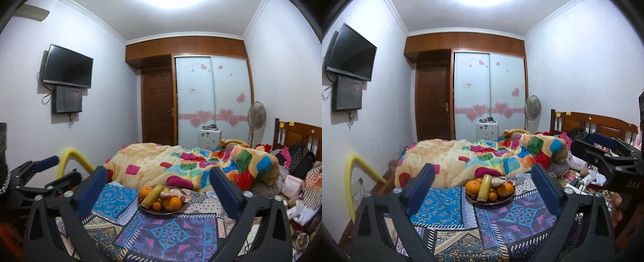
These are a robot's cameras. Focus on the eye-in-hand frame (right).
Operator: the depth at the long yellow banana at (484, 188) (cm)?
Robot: Around 38.8 cm.
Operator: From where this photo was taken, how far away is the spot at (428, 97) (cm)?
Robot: Around 260.2 cm.
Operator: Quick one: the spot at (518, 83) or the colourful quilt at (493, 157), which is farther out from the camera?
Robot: The spot at (518, 83).
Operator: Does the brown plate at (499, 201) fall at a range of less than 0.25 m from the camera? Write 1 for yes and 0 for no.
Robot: 0
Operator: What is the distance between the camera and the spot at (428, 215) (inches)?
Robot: Around 11.9 in.
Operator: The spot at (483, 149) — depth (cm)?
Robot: Around 119.1 cm.
